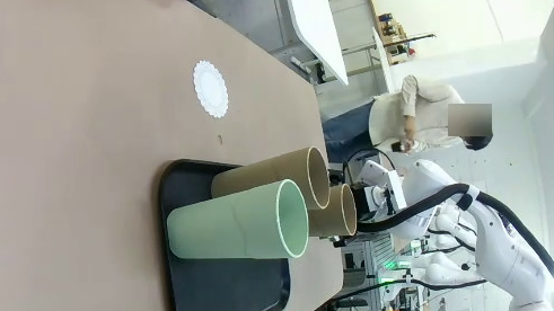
Question: What is the true length of the mint green cup, not its size in pixels?
Answer: 6.7 inches end to end.

Question: From the camera's point of view, is the black tray or the mint green cup farther away?
Answer: The black tray.

Question: What's the minimum gripper opening that fits around the mint green cup?
Answer: I'd estimate 2.8 inches.

